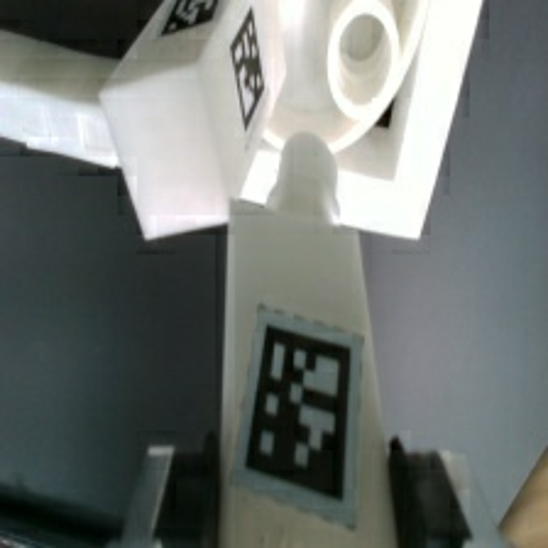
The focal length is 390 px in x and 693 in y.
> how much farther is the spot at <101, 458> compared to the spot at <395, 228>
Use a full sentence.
The spot at <101, 458> sits deeper in the scene than the spot at <395, 228>, by 184 mm.
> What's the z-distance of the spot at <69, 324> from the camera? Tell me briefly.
The spot at <69, 324> is at a depth of 319 mm.
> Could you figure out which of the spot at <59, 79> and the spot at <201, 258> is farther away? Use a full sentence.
As for the spot at <59, 79> and the spot at <201, 258>, the farther away is the spot at <201, 258>.
